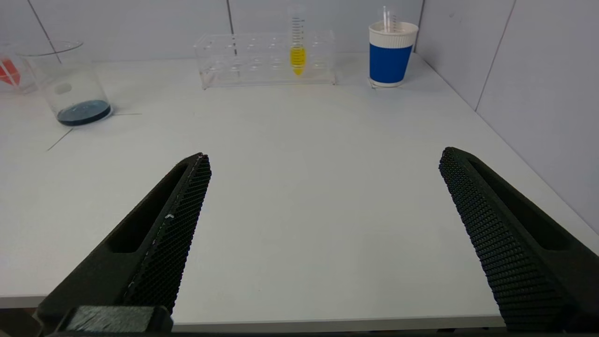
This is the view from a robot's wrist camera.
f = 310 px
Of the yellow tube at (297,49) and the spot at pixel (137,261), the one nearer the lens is the spot at pixel (137,261).
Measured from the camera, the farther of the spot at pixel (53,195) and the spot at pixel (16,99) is the spot at pixel (16,99).
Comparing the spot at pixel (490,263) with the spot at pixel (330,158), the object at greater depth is the spot at pixel (330,158).
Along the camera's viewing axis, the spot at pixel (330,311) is 22.1 centimetres out.
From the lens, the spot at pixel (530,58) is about 33.6 centimetres away.
